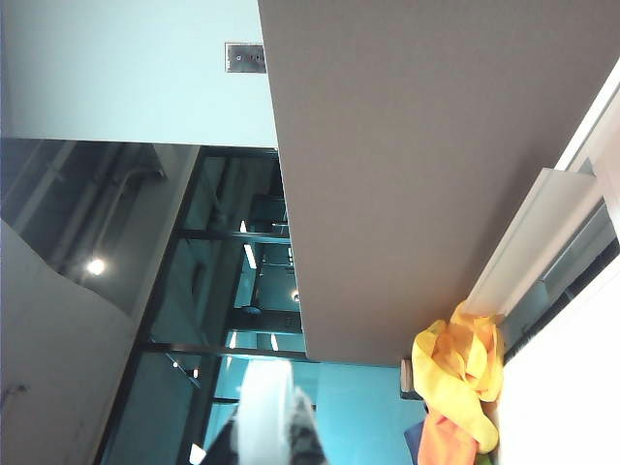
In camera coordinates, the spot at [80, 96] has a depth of 2.08 meters.
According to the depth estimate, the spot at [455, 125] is 0.46 meters from the camera.
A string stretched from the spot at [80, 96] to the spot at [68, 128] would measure 0.21 meters.
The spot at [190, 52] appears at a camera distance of 1.92 meters.
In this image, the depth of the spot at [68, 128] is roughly 2.19 meters.
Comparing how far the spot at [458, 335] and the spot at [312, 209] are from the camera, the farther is the spot at [458, 335].
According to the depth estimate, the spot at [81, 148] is 3.25 meters from the camera.
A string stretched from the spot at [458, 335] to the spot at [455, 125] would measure 0.44 meters.
